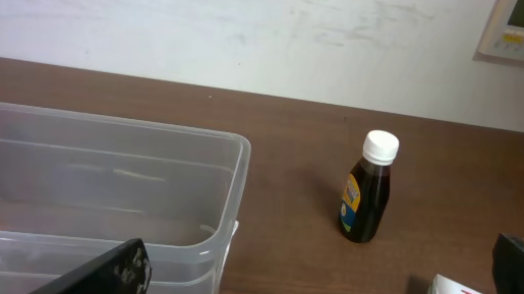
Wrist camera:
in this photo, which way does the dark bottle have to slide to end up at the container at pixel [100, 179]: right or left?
left
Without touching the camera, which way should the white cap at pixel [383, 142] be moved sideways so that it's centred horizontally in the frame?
left
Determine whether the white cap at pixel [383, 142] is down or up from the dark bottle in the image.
up
